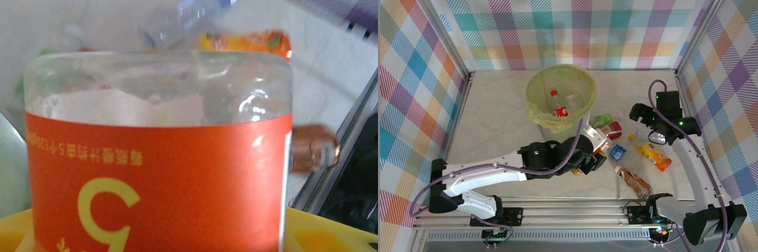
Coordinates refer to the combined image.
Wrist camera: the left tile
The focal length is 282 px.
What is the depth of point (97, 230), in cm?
5.2
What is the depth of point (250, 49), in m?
0.38
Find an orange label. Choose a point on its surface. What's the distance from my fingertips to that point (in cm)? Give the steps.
Where the fingertips would meet: pixel (157, 215), depth ≈ 9.3 cm
Orange label: pixel (159, 173), depth ≈ 5.0 cm
Forward = object depth − fingertip depth = 5.0 − 9.3 = -4.3 cm
Right of the fingertips ≈ 0.0 cm
Down from the fingertips ≈ -2.4 cm
Total distance = √(forward² + right² + down²) = √((-4.3)² + 0.0² + (-2.4)²) = 4.9 cm
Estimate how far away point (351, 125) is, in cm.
39.1
